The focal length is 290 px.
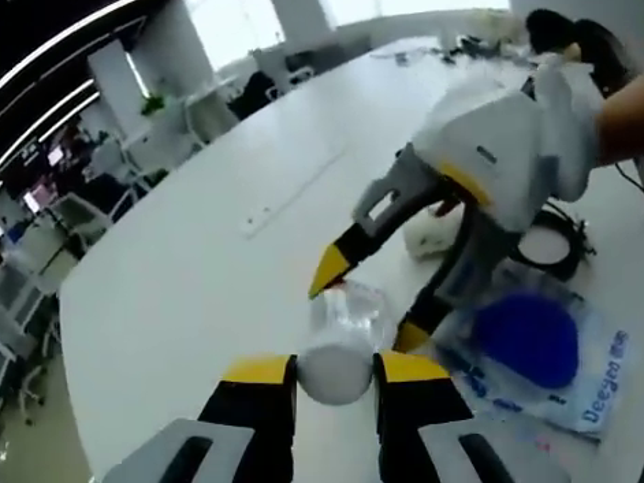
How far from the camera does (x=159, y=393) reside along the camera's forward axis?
28.6 cm

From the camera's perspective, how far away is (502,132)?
0.094 m

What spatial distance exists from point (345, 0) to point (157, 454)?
2912 millimetres

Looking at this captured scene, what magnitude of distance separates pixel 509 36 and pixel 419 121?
106.3 cm

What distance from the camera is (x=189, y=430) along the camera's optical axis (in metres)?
0.057

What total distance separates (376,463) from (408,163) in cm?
22.8

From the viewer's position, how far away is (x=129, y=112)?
3.827 meters

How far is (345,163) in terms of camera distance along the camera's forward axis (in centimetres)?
52.5

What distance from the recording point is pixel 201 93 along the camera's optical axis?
267.8 centimetres

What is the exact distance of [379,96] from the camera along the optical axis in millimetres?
754

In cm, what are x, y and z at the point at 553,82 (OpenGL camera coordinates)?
(9.9, 6.7, -8.0)

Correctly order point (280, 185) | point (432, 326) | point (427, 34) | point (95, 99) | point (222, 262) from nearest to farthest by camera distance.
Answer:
point (432, 326)
point (222, 262)
point (280, 185)
point (427, 34)
point (95, 99)

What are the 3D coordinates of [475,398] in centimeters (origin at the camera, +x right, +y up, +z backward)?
(12.3, -12.9, -18.7)

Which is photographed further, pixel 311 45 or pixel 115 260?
pixel 311 45

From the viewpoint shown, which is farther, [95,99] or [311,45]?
[95,99]

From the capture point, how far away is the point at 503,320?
216mm

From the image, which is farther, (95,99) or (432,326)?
(95,99)

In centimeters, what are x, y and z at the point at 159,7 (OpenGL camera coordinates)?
(-271.6, 380.8, -302.5)

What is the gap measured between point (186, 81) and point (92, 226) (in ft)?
11.825

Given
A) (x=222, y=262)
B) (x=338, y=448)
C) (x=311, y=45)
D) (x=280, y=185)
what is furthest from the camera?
(x=311, y=45)

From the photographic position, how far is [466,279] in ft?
0.529

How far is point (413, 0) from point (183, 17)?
3.429 metres

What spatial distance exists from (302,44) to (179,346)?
307.4cm
